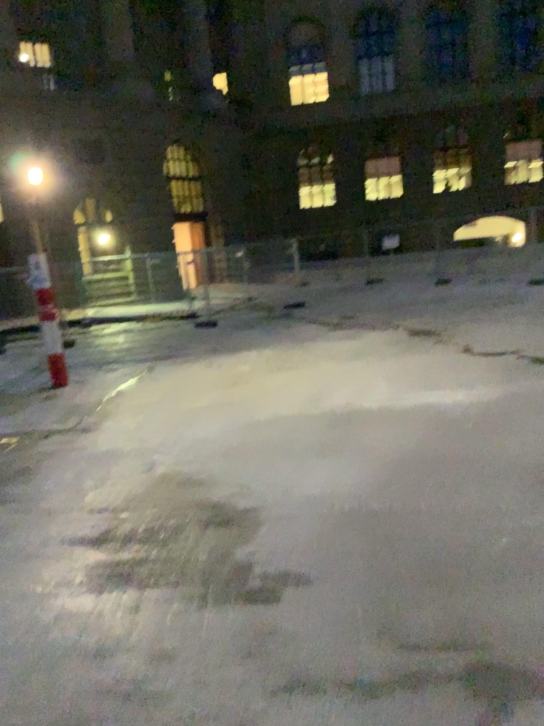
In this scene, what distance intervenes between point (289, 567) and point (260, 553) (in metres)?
0.24

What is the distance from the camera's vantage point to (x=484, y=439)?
4.77m

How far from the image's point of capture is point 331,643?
8.25ft

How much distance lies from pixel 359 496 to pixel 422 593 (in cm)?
116

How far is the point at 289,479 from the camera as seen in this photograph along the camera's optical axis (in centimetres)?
436

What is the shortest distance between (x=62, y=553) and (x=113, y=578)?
529mm

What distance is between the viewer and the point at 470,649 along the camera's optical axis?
2.39 metres

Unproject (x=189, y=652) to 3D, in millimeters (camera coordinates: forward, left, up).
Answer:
(2564, 343, -1260)

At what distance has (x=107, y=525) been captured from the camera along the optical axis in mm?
3906

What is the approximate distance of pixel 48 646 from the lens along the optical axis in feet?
8.81

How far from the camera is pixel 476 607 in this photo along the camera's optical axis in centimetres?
266

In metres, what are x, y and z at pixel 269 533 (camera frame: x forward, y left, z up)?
(3.57, 0.01, -1.05)

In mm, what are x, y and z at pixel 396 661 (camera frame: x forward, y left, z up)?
(2371, -494, -1199)

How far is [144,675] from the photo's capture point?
2.44 metres

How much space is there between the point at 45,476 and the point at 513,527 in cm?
350

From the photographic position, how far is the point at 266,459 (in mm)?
4809
